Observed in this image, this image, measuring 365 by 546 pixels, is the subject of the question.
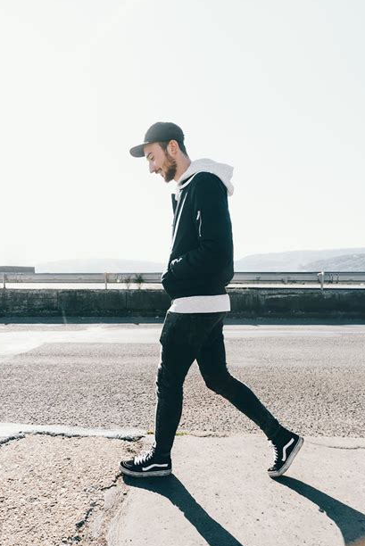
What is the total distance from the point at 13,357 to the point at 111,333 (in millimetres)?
2829

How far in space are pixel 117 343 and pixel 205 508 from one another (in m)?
5.58

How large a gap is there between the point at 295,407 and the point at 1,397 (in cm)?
284

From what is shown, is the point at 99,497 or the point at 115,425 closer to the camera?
the point at 99,497

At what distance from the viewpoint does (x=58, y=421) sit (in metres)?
3.65

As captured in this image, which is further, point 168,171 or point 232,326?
point 232,326

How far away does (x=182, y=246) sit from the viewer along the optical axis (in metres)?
2.50

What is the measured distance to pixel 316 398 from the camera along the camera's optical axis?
4512mm

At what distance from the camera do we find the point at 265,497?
2376mm

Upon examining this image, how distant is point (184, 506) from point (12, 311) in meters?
11.0

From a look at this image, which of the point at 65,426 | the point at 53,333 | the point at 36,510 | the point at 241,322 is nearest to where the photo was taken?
the point at 36,510

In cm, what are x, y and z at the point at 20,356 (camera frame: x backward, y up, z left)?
(-651, -122, 237)

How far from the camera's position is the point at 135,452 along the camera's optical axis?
2.92 m

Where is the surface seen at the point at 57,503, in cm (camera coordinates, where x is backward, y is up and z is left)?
(-221, -115, 62)

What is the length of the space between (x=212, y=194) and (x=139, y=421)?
2157mm

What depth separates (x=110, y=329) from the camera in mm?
9664

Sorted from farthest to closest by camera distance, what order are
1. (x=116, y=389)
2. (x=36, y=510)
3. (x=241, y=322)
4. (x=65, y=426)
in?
(x=241, y=322), (x=116, y=389), (x=65, y=426), (x=36, y=510)

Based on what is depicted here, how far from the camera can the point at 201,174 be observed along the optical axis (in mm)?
2448

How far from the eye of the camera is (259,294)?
12.3 metres

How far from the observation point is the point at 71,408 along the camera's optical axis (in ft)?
13.2

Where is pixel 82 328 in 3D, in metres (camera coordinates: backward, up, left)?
(-9.75, -1.22, 2.18)

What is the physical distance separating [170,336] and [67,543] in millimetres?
1104
